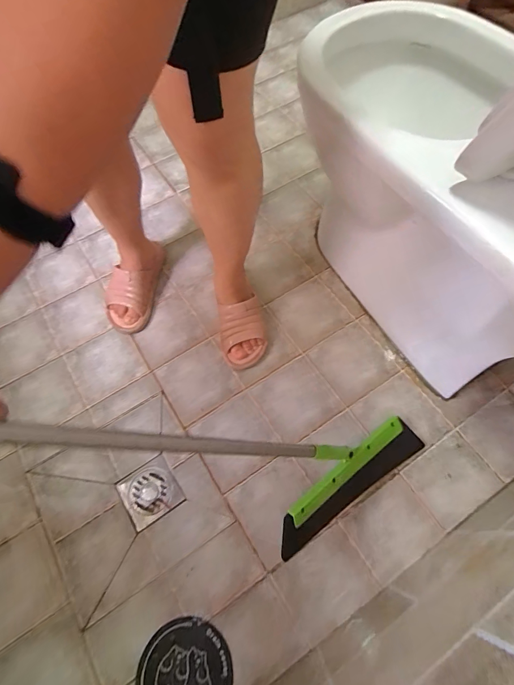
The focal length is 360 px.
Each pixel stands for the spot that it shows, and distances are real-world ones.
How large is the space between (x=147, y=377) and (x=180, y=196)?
0.541 metres

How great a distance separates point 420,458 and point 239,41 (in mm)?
703

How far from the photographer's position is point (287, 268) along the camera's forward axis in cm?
90.5

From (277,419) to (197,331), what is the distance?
0.274 meters

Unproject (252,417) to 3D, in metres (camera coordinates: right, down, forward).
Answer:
(-0.010, 0.154, 0.746)

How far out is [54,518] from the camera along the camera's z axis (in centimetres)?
67.4

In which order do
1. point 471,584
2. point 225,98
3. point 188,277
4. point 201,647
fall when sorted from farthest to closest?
point 188,277 → point 201,647 → point 471,584 → point 225,98

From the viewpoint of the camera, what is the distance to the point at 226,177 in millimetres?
480

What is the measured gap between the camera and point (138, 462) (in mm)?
727

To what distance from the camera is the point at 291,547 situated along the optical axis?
1.835 feet

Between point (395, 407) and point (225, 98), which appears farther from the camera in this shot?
point (395, 407)

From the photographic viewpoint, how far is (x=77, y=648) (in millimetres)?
582

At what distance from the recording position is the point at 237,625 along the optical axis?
59.4 cm

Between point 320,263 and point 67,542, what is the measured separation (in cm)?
78.9

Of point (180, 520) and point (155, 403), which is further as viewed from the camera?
point (155, 403)

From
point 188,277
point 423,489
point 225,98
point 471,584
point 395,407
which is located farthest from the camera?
point 188,277

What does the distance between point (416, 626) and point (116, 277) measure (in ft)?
2.783

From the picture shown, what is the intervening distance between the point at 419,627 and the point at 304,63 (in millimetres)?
793

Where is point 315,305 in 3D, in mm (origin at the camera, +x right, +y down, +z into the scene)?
(136, -86, 855)

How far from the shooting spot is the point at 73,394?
0.785 meters

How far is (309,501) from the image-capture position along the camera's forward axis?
0.568 m

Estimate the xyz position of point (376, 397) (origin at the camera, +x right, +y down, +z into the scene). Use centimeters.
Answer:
(24.6, 11.3, 75.4)
